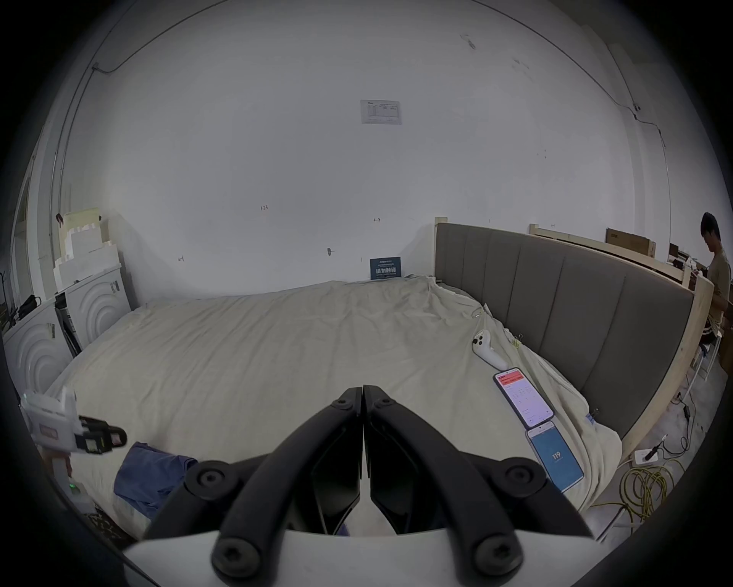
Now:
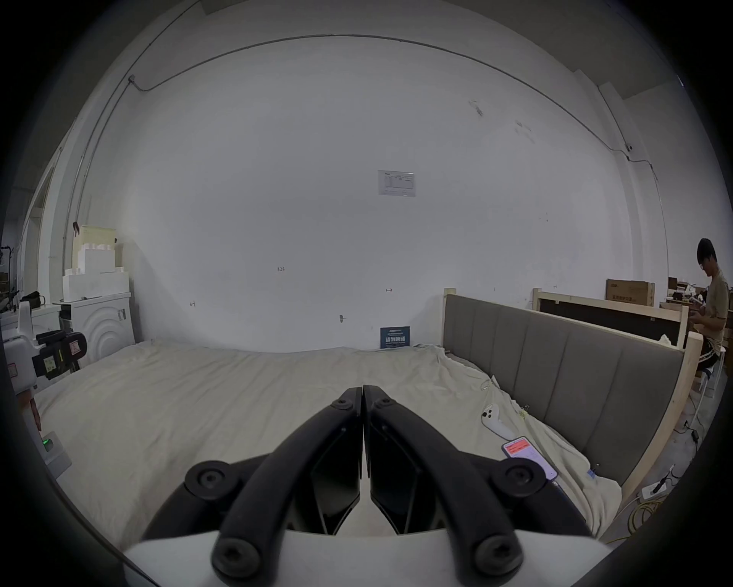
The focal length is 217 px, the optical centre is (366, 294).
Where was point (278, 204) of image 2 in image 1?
[257, 144]
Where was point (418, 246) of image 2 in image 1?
[407, 174]
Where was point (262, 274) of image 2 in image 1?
[246, 216]
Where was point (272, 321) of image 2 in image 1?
[260, 261]
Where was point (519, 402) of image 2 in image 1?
[512, 331]
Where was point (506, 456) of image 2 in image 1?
[498, 388]
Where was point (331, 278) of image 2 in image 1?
[316, 211]
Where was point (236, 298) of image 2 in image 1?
[222, 243]
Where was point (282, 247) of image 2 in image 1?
[263, 185]
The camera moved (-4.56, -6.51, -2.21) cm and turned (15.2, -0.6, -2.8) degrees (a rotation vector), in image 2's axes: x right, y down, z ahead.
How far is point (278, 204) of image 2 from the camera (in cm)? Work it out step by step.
Same point in image 1: (257, 144)
Lens distortion: too large to triangulate
Depth by eye ≈ 110.9 cm
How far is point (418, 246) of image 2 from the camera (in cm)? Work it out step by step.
Same point in image 1: (407, 174)
Lens distortion: too large to triangulate
Depth by eye ≈ 122.2 cm
